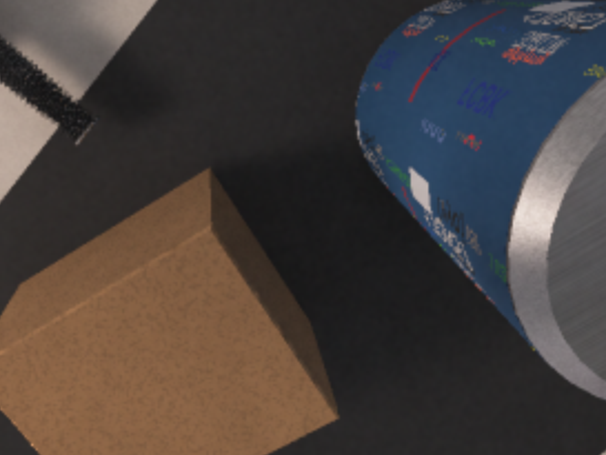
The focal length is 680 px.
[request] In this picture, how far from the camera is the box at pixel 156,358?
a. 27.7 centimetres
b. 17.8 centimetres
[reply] b
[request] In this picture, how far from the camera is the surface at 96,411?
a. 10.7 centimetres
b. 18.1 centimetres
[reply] b
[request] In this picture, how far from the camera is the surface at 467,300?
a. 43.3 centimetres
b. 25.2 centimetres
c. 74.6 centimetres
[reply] b
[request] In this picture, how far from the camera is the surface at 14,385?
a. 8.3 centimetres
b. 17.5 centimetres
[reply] b
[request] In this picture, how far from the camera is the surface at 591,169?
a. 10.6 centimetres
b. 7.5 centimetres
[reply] a
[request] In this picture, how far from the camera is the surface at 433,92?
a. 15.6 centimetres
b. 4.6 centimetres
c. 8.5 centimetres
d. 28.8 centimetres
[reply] a
